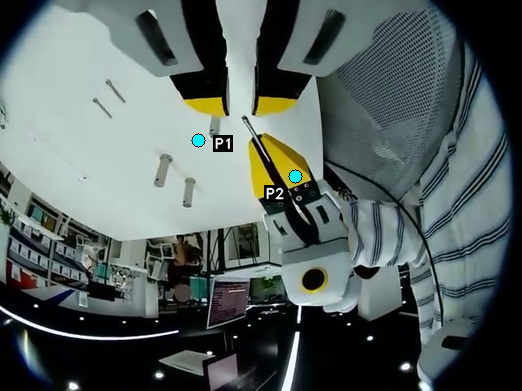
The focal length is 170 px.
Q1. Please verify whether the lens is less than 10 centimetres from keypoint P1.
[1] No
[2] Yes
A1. 1

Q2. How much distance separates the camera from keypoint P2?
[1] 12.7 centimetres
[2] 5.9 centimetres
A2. 1

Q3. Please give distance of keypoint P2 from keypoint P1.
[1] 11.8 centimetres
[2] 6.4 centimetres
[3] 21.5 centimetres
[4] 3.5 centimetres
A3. 3

